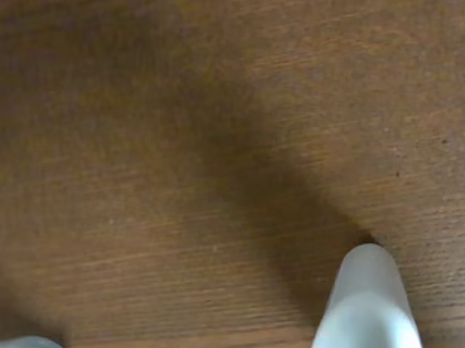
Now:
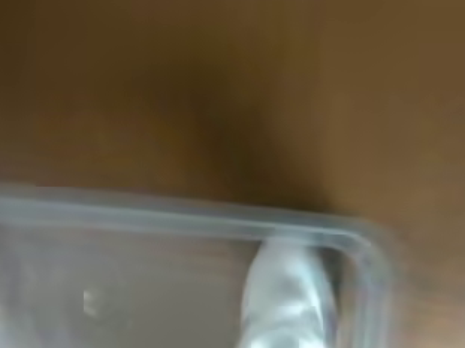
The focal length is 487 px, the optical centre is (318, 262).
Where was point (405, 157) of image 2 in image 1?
[94, 219]
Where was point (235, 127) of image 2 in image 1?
out of view
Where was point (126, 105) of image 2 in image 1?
out of view
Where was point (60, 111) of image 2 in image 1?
out of view
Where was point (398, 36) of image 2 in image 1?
[26, 77]
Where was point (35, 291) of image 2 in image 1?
out of view
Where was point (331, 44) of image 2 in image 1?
out of view
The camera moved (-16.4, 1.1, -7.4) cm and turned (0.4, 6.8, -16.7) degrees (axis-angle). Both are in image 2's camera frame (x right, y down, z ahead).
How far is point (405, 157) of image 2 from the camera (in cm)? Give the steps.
Same point in image 1: (94, 219)
Lens distortion: small
Corrected for the turn = (94, 219) rotated by (-0.4, -6.8, 16.7) degrees = (44, 145)
Disparity in x = 44 - 405 = -361 px
Pixels from centre = 44 - 318 = -274 px
Depth = (focal length × move right - pixels from centre × move ahead) / disparity = (487 × (-16.4) - (-274) × (-7.4)) / (-361) = (-7986.8 - 2027.6) / (-361) = -10014.4 / (-361) = 27.7 cm
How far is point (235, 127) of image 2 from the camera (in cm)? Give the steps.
Same point in image 1: out of view, so can't triangulate
Depth ≈ 27.4 cm
